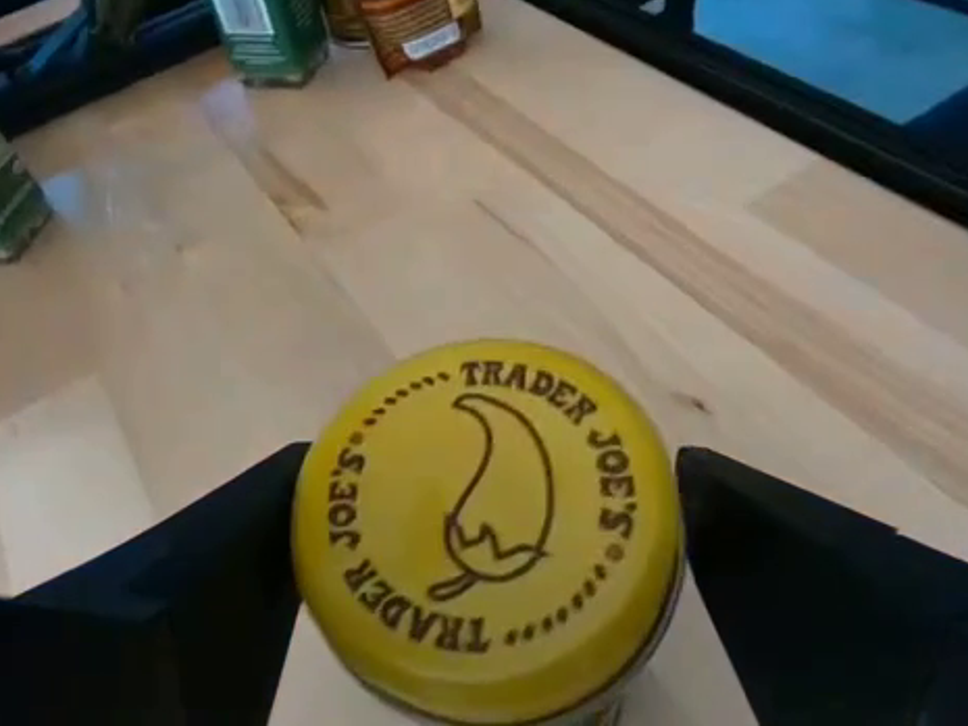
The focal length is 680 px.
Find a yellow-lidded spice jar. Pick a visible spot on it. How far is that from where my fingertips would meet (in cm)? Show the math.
Where the fingertips would meet: pixel (480, 476), depth ≈ 11.0 cm
Yellow-lidded spice jar: pixel (486, 527), depth ≈ 7.8 cm
Ahead = object depth - fingertip depth = 7.8 - 11.0 = -3.2 cm
Right of the fingertips ≈ -0.2 cm
Down from the fingertips ≈ 0.0 cm
Distance = √(ahead² + right² + down²) = √((-3.2)² + (-0.2)² + 0.0²) = 3.2 cm
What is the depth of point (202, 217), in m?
0.300
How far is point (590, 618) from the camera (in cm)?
7.1
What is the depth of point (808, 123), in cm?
26.8
